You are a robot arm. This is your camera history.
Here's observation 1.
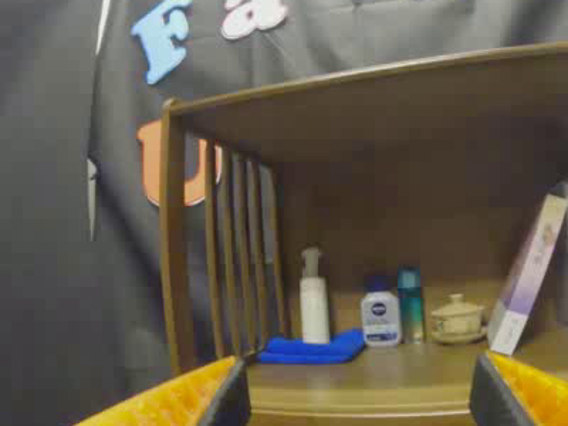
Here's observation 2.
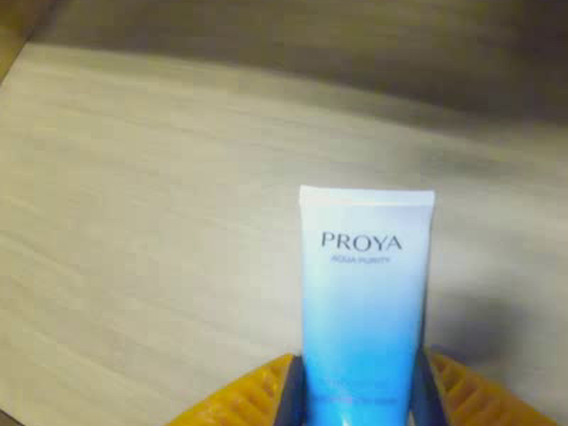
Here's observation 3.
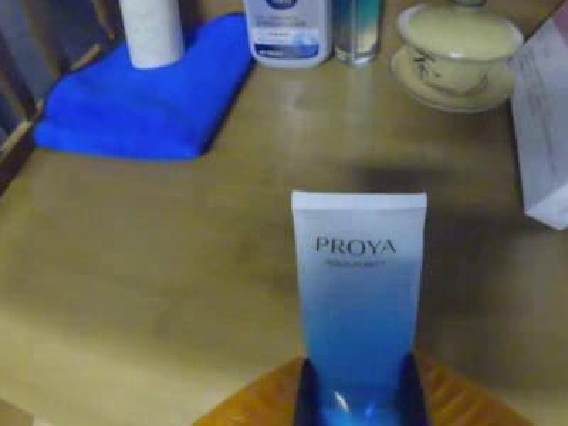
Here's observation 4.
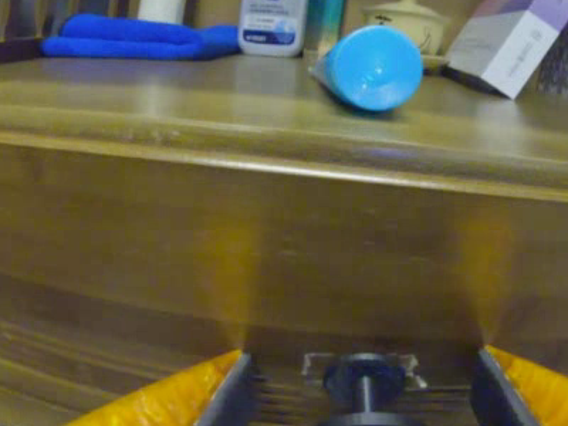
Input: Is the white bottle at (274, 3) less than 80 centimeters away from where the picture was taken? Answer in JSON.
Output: {"answer": true}
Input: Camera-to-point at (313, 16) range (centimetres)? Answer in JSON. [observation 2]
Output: {"answer_cm": 20}
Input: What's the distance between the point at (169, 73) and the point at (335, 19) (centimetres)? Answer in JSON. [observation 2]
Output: {"answer_cm": 8}
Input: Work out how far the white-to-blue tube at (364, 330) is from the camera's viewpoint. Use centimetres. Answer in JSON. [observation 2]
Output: {"answer_cm": 13}
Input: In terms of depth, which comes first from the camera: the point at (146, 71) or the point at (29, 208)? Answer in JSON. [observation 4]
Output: {"answer": "point at (29, 208)"}
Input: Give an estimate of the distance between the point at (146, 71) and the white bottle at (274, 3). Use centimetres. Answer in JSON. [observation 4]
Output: {"answer_cm": 20}
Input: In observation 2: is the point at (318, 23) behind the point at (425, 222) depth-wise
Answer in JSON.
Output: {"answer": true}
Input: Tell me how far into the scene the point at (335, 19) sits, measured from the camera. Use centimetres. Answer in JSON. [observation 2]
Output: {"answer_cm": 20}
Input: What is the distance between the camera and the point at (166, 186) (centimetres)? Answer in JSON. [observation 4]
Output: {"answer_cm": 12}
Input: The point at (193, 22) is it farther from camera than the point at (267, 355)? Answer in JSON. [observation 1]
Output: {"answer": true}
